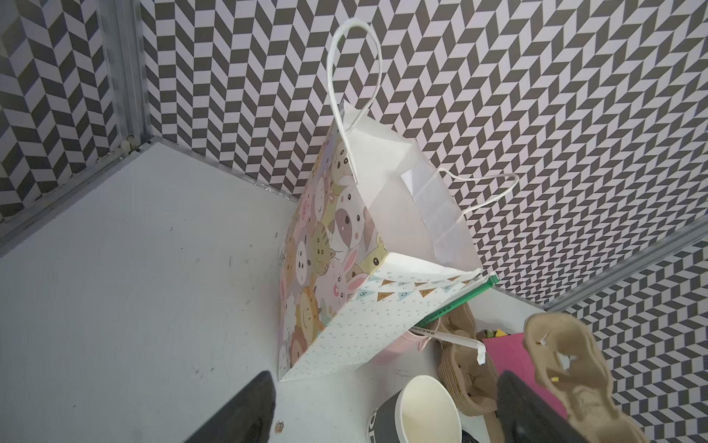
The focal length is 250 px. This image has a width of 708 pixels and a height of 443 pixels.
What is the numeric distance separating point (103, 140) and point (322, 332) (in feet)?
1.702

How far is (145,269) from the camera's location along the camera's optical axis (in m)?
0.325

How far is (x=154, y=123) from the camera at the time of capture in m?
0.469

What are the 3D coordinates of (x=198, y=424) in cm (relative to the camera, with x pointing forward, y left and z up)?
(26.7, 20.0, -18.6)

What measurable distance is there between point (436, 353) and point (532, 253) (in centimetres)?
42.8

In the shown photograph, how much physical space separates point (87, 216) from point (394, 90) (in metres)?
0.480

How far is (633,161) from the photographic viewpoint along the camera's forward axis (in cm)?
52.5

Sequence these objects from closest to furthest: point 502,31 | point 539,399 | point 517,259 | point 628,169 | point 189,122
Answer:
point 539,399 → point 502,31 → point 189,122 → point 628,169 → point 517,259

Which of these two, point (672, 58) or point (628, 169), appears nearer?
point (672, 58)

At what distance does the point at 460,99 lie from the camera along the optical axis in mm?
441

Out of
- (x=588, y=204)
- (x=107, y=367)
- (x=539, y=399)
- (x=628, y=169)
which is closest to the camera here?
(x=539, y=399)

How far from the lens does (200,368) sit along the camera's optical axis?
295 millimetres

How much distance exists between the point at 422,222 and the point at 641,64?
18.17 inches

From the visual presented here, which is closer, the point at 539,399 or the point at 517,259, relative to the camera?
the point at 539,399

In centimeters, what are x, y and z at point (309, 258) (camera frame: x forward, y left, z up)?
(26.6, 7.6, -1.8)

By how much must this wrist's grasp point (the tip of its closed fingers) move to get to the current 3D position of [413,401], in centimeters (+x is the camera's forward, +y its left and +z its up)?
(23.9, -4.4, -15.1)

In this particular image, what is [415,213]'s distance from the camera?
0.335 metres

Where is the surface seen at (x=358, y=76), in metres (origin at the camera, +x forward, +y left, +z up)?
(0.416, 0.036, 0.261)

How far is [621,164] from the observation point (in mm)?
528

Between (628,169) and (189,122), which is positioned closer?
(189,122)

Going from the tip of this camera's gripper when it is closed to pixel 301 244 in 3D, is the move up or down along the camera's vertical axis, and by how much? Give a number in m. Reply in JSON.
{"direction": "up", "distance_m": 0.046}

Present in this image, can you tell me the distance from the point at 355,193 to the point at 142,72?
19.21 inches

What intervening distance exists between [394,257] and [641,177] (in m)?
0.703

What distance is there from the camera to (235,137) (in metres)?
0.483

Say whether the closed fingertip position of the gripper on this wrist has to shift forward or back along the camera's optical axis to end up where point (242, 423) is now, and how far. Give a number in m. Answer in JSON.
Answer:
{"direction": "back", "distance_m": 0.026}

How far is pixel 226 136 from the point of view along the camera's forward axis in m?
0.482

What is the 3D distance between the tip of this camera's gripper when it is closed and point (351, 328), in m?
0.161
